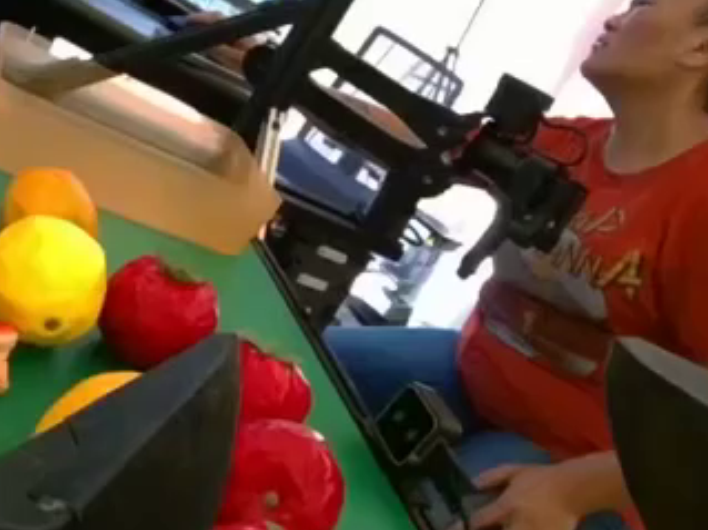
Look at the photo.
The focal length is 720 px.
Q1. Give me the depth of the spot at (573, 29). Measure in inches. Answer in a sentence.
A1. It's roughly 130.8 inches from the lens.

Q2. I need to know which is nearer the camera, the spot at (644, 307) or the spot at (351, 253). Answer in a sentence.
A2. The spot at (644, 307) is nearer.

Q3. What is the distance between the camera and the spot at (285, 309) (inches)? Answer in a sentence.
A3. It's roughly 24.3 inches from the lens.

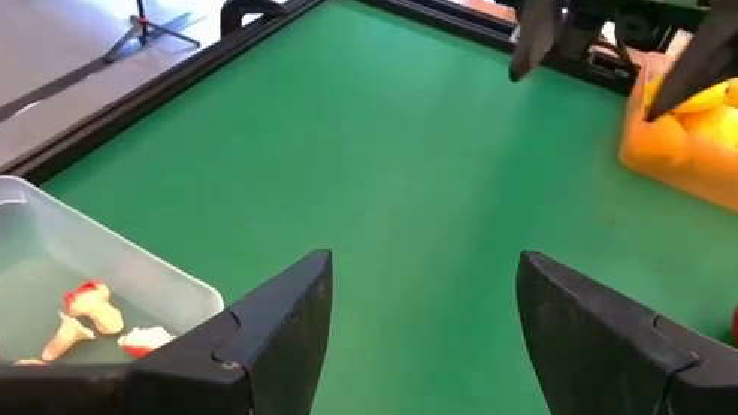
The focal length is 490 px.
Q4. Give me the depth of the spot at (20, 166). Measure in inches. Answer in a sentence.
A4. It's roughly 14.9 inches from the lens.

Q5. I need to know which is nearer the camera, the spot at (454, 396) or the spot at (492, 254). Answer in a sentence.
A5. The spot at (454, 396) is nearer.

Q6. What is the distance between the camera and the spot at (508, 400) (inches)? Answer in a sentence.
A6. It's roughly 12.7 inches from the lens.

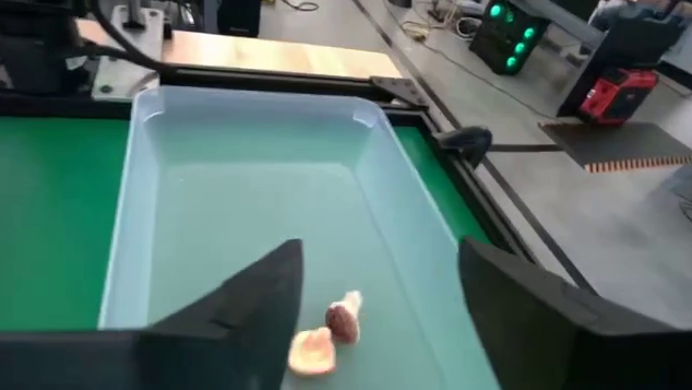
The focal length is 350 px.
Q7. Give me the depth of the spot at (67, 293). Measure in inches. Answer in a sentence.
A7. It's roughly 8.3 inches from the lens.

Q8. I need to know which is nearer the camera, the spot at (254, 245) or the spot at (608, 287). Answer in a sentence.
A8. The spot at (254, 245) is nearer.

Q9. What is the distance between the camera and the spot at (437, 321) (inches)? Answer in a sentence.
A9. It's roughly 9.5 inches from the lens.

